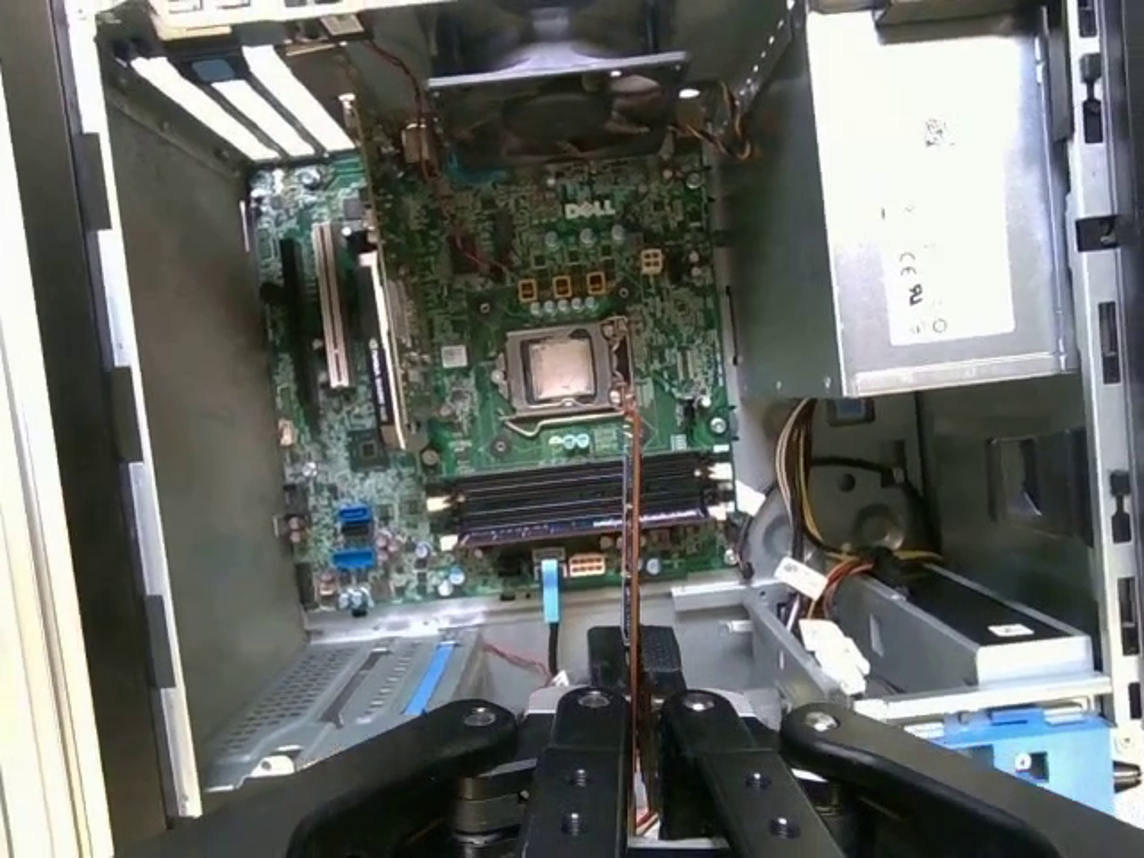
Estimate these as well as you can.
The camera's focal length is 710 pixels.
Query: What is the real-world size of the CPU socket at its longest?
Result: around 0.067 m
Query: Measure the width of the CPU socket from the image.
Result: around 0.046 m
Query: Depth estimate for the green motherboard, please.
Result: around 0.381 m
